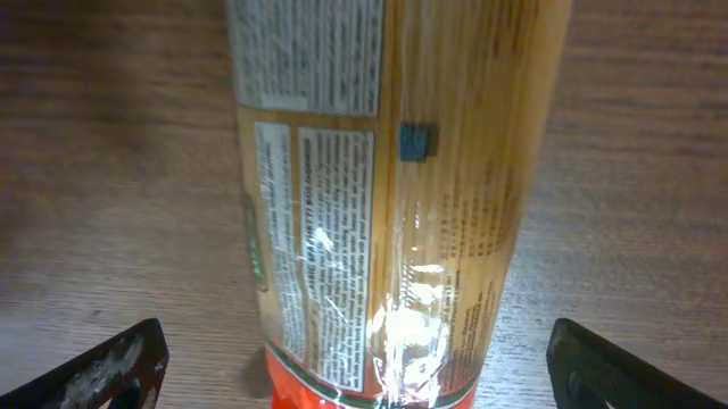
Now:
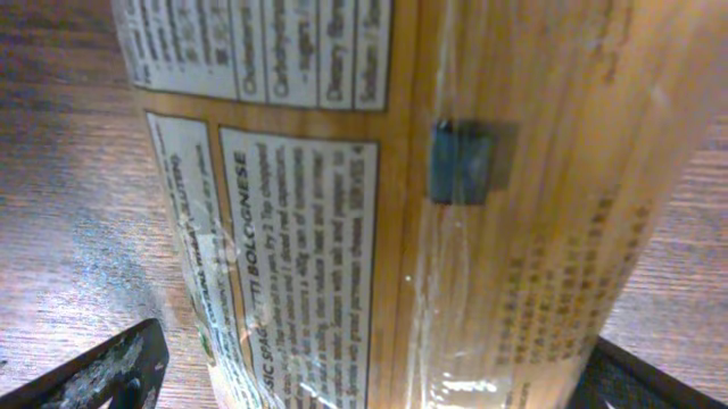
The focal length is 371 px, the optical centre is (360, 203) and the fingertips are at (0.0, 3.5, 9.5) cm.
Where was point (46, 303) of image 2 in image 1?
[138, 262]
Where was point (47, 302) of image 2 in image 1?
[139, 261]
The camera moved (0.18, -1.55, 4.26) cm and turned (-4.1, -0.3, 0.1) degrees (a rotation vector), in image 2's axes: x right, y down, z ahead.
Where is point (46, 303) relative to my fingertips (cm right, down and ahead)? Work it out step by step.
Same point in image 1: (138, 262)
Lens distortion: small
Without the rotation = (138, 262) rotated by (4.1, 0.3, -0.1) degrees = (143, 235)
Disparity in x = 143 - 46 = 97 px
Pixels from centre = 143 - 360 = -217 px
Depth = (focal length · move right - pixels from centre · move ahead) / disparity = (371 · 0.18 - (-217) · 4.26) / 97 = (66.78 - (-924.42)) / 97 = 991.2 / 97 = 10.2 cm
Right of the camera ≈ -8.8 cm
Down from the camera ≈ 2.8 cm
From the fingertips = (right, down, depth) - fingertips = (-8.8, 2.8, 10.2) - (0.0, 3.5, 9.5) = (-8.8, -0.7, 0.7) cm
Between the fingers? no
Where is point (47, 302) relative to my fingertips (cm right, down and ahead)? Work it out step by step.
Same point in image 1: (139, 261)
Lens distortion: small
Without the rotation = (139, 261) rotated by (4.1, 0.3, -0.1) degrees = (144, 234)
Disparity in x = 144 - 47 = 97 px
Pixels from centre = 144 - 360 = -216 px
Depth = (focal length · move right - pixels from centre · move ahead) / disparity = (371 · 0.18 - (-216) · 4.26) / 97 = (66.78 - (-920.16)) / 97 = 986.94 / 97 = 10.2 cm
Right of the camera ≈ -8.8 cm
Down from the camera ≈ 2.8 cm
From the fingertips = (right, down, depth) - fingertips = (-8.8, 2.8, 10.2) - (0.0, 3.5, 9.5) = (-8.8, -0.7, 0.7) cm
Between the fingers? no
